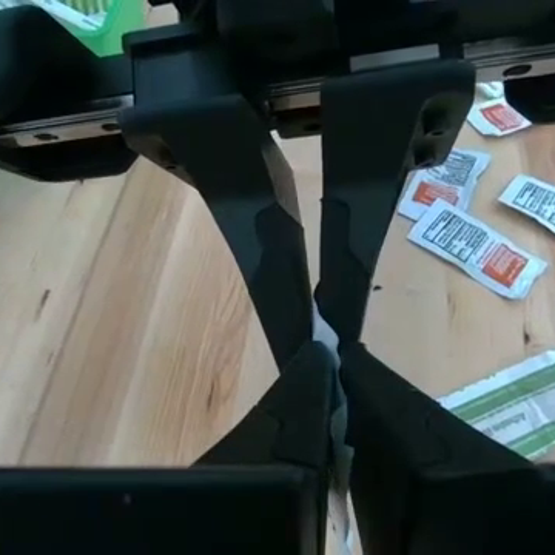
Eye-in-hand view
Query: If I wanted my jaws lined up with the white packet @ (x=458, y=238), how far would I slide sideways, in cm? Digits only. Use signs: + is right.
Result: +7.3
Query: How far left or right of the fingertips is the orange label @ (x=506, y=262), in cm? Digits only. Count right as positive.
Result: +9.4
